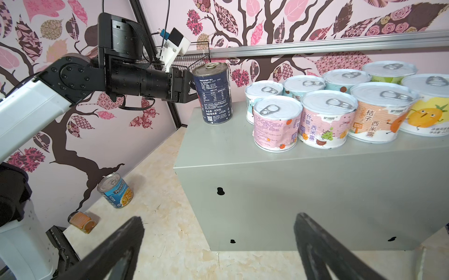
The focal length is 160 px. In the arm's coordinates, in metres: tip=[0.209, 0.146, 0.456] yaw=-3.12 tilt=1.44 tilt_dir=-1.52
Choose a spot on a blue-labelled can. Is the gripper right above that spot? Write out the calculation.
Blue-labelled can: pixel (211, 75)
Going straight down, the gripper lands: below the picture
Gap right in the picture ≈ -0.007 m
Gap up in the picture ≈ 0.256 m
Picture right, in the arm's axes = (cos(yaw), sin(yaw)) = (cos(-3.12), sin(-3.12)) = (-1.000, -0.022)
Picture up, in the arm's axes = (-sin(yaw), cos(yaw)) = (0.022, -1.000)
Move = gap right × picture right + gap up × picture up = -0.007 × (-1.000, -0.022) + 0.256 × (0.022, -1.000) = (0.013, -0.256) m
Goal = tip + move = (0.209, 0.146) + (0.013, -0.256) = (0.222, -0.110) m
Length of the move = √(0.013² + (-0.256)²) = 0.256 m
Lined up (within 0.02 m)? 0.256 ≥ 0.02, so no
